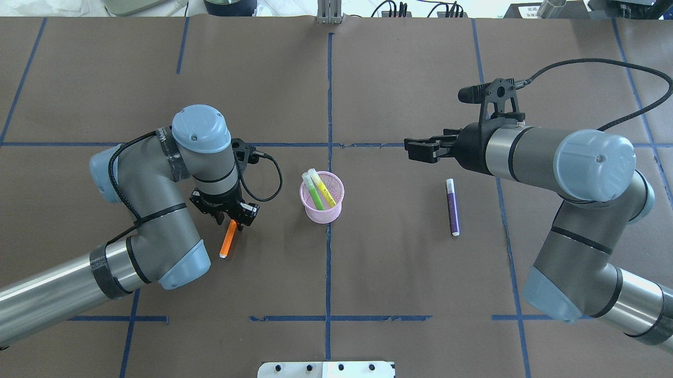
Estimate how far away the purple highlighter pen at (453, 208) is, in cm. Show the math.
Actual size ≈ 13.5 cm
Edge pixels: (450, 179), (456, 236)
Size in pixels = √((456 − 450)² + (236 − 179)²) = 57 px
Focal length ≈ 370 px
Depth = focal length × actual size / size in pixels = 370 × 13.5 / 57 = 87.6 cm
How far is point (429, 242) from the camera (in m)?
0.82
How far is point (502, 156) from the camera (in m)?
0.48
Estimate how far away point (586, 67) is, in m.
0.98
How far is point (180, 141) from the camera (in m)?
0.53
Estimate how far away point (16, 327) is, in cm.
46.6
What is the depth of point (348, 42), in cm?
101.3
